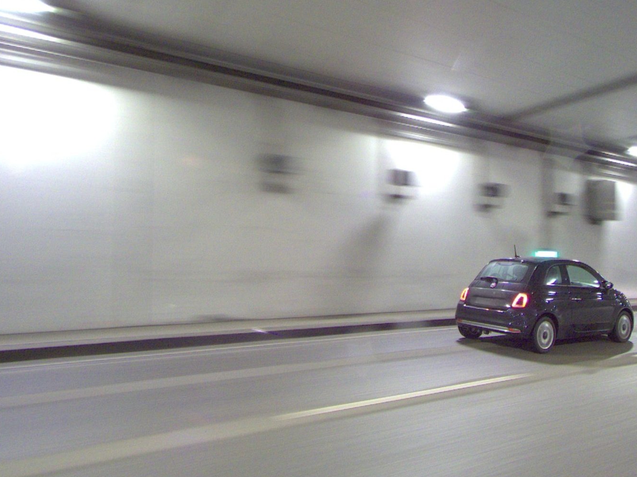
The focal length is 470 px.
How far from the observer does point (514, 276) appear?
280 inches

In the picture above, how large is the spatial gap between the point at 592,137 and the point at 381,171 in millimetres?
8526

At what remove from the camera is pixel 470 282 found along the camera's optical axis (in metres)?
7.11

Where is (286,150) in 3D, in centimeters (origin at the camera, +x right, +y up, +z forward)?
(-62, 163, 915)

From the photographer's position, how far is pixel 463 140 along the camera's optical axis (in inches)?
483

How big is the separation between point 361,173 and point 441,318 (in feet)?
14.4

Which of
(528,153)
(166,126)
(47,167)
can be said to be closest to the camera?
(47,167)

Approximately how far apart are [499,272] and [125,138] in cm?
649

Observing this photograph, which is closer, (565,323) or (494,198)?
(565,323)

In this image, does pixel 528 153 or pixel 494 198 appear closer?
pixel 494 198

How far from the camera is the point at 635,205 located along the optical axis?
1649cm

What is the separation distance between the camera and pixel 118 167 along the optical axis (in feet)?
26.5

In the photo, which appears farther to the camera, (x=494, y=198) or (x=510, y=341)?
(x=494, y=198)

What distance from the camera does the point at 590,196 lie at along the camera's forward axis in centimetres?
1481

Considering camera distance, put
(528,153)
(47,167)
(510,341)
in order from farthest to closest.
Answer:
(528,153)
(47,167)
(510,341)

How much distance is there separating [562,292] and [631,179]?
11.7m

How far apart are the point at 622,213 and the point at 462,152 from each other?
25.9 ft

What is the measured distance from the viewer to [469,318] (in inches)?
271

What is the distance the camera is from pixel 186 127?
8654mm

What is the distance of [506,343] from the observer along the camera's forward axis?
7069 mm

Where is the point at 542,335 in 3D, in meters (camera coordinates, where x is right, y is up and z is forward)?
(3.90, -1.62, 8.08)

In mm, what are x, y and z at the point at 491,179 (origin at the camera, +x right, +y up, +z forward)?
(4392, 1417, 11855)

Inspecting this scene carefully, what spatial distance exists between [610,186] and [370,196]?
30.0 feet
